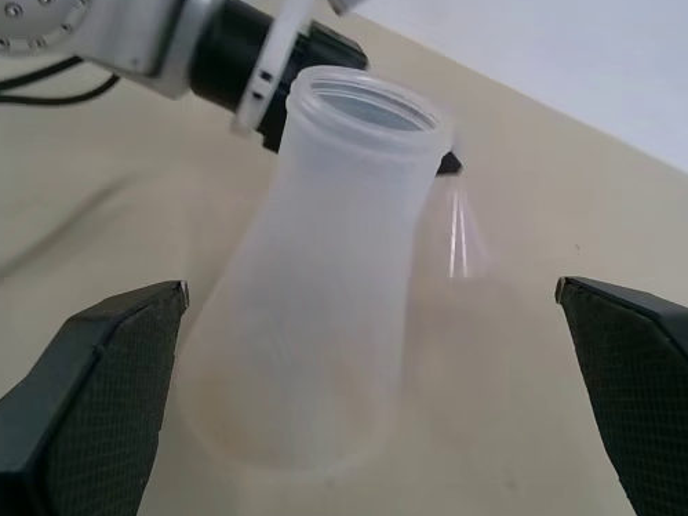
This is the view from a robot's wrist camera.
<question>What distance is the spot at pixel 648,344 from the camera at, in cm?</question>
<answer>7.3 cm</answer>
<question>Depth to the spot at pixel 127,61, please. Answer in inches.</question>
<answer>8.6 in</answer>
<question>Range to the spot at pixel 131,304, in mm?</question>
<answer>81 mm</answer>
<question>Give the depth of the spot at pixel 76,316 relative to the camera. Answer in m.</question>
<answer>0.075 m</answer>
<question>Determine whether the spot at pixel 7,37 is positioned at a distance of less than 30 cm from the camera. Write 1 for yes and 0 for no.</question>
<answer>1</answer>
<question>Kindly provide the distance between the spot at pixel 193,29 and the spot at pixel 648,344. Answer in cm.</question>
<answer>20.6 cm</answer>
